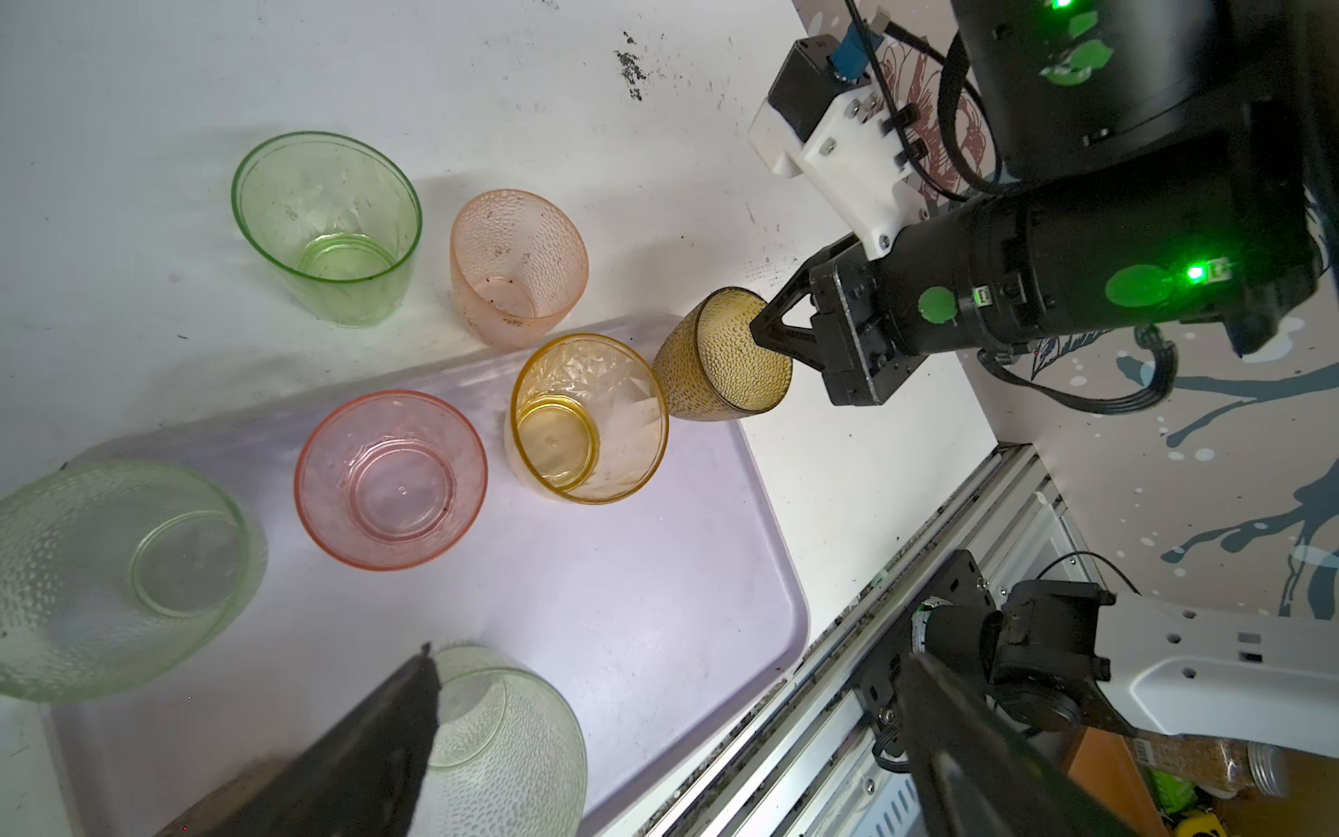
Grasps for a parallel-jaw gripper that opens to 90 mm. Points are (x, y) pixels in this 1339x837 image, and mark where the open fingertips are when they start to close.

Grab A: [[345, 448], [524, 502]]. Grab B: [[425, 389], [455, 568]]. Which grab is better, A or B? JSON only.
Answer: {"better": "B", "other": "blocked"}

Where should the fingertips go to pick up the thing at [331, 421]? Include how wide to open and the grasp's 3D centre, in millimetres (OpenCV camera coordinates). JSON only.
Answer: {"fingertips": [[358, 588], [471, 415]], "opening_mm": 90, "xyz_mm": [-122, 40, 233]}

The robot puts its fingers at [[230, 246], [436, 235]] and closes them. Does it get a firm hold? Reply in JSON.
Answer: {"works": true}

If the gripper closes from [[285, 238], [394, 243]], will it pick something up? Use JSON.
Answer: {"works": false, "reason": "too_narrow"}

